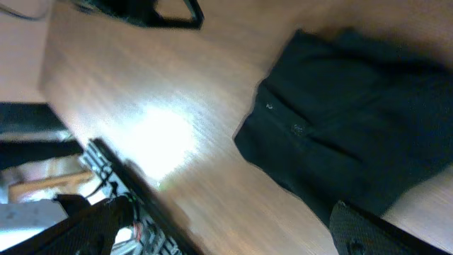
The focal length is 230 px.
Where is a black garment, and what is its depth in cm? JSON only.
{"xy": [345, 134], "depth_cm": 22.3}
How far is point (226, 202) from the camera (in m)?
0.363
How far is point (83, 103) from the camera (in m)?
0.576
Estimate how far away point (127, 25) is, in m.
0.468
